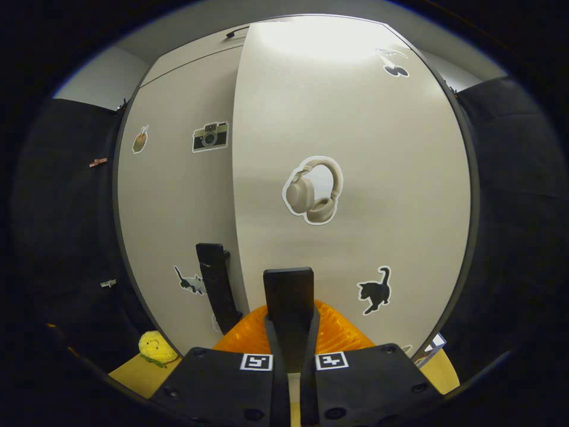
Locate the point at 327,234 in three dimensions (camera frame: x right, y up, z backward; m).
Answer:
(0.032, -0.018, -0.140)

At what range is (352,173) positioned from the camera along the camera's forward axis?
132 millimetres

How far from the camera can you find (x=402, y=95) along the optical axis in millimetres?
116

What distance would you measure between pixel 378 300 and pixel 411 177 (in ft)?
0.412

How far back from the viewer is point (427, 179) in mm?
121

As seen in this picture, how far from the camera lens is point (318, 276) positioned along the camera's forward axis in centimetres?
14.3

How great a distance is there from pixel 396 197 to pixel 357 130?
0.067 metres

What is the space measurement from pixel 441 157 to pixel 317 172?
0.385 ft

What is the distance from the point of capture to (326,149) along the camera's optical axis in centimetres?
13.3

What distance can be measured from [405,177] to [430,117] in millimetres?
81

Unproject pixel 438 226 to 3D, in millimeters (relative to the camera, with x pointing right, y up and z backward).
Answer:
(136, -12, -128)

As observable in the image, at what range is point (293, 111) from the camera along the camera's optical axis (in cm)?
13.1

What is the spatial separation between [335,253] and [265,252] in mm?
55

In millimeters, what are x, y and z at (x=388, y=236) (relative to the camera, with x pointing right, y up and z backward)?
(81, -20, -131)

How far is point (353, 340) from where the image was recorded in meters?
0.076

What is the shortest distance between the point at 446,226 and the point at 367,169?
10.0 cm

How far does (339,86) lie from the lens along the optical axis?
0.124 m

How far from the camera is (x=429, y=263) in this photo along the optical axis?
133 millimetres
